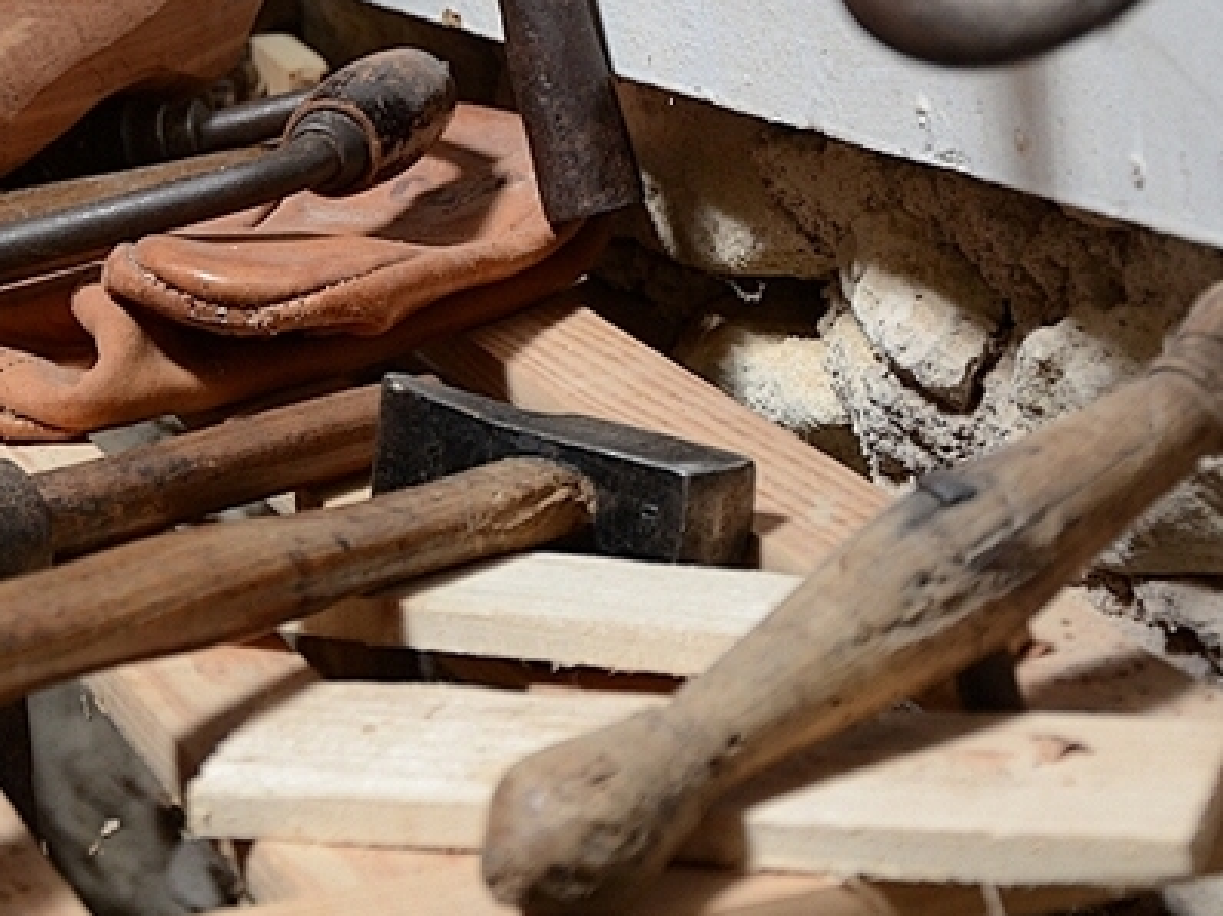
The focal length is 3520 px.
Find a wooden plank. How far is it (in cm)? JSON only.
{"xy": [778, 819], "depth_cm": 78.9}
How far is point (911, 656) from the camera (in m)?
0.801
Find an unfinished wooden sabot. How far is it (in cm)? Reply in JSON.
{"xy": [32, 26], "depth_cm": 117.8}
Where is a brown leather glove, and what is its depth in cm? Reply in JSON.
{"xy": [164, 361], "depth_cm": 106.0}
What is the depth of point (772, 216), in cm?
110.9
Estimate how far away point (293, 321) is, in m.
1.046
